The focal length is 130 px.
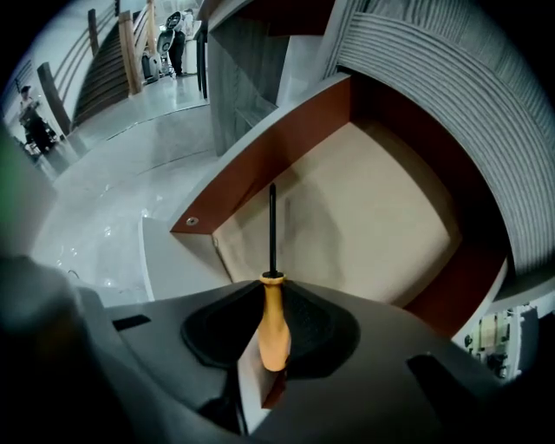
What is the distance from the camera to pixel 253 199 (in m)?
0.15

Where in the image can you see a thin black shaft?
[271, 228]

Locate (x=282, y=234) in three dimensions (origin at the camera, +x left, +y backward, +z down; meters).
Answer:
(-0.005, -0.128, 0.015)

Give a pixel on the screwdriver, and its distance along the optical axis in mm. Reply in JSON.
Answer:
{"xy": [274, 334], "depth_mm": 97}

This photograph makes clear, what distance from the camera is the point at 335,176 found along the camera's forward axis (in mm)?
117

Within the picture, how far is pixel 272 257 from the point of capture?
0.11m

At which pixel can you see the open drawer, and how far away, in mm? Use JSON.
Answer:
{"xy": [365, 217], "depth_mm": 101}

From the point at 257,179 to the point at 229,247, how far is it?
0.281 ft

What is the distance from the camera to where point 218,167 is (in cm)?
9.5

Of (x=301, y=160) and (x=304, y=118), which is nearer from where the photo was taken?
(x=304, y=118)

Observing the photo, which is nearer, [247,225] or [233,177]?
[233,177]

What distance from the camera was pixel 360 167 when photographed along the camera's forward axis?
10.8 cm

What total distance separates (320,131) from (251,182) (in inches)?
3.40

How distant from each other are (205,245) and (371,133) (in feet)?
0.74

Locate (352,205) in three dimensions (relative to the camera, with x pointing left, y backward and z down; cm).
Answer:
(-6.8, -10.7, -1.3)

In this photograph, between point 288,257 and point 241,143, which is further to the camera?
point 288,257

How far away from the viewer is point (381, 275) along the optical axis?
89 mm

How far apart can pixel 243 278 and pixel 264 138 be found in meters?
0.14

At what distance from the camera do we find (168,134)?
49.8 cm

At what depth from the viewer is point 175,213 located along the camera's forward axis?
109 mm
